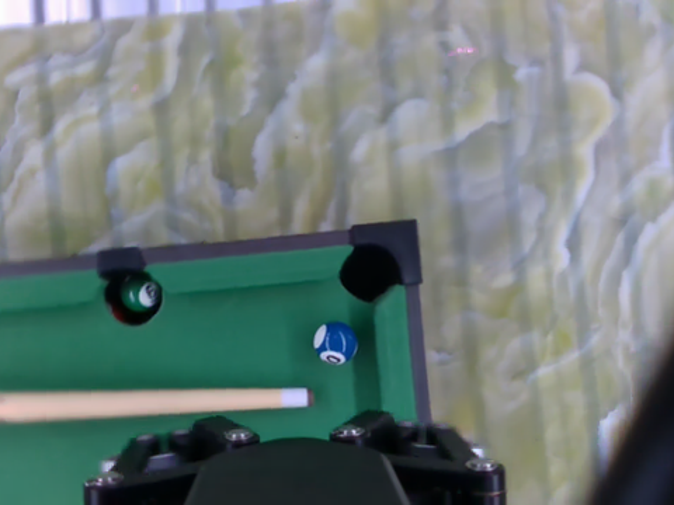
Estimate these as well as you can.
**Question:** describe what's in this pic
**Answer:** A wrist camera view over a small green pool table with a wooden cue, a blue ball near a corner pocket and a green ball in another pocket, on a yellow-green and white marbled surface.

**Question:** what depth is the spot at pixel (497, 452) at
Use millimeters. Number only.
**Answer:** 452

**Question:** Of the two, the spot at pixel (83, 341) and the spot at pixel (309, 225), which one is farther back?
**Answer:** spot at pixel (309, 225)

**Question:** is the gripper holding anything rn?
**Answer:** Nothing that can be seen

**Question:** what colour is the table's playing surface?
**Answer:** Green

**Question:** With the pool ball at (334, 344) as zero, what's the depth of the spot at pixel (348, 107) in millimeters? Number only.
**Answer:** 80

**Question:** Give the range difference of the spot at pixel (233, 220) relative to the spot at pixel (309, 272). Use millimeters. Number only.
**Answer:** 67

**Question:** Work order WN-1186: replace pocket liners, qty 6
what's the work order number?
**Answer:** The work order number is WN-1186.

